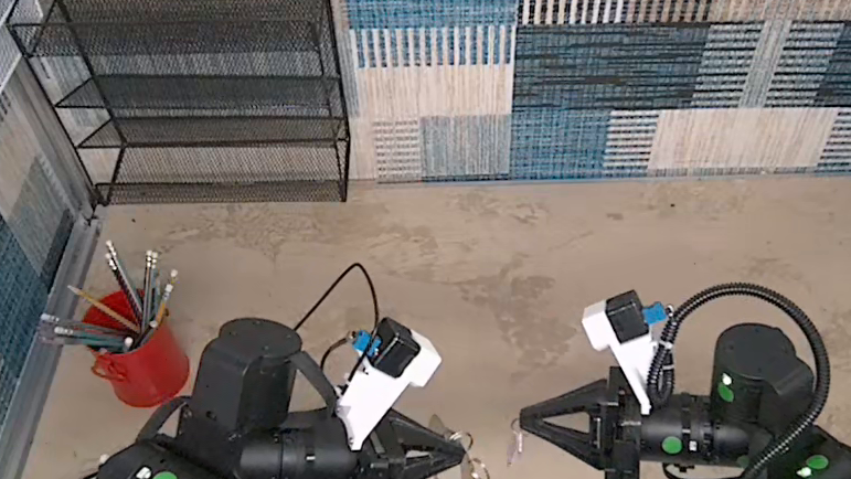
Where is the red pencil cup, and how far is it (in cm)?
(142, 365), 93.8 cm
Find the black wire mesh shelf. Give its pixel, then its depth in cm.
(217, 76), 111.5 cm
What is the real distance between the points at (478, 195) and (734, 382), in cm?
66.6
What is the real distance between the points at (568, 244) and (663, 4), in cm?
33.6
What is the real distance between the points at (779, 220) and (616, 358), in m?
0.651
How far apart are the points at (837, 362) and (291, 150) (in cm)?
78.6
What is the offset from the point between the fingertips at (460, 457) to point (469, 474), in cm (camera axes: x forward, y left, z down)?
-1.0, -0.7, 1.1
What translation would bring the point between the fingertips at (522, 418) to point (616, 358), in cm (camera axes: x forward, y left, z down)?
-5.6, -7.0, -5.8
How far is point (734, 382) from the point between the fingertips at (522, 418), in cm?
18.8
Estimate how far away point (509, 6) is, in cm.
104.9
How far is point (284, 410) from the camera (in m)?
0.581
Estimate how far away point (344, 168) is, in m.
1.141
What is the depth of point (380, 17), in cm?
106.1
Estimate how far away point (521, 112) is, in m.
1.182
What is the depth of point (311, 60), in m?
1.104
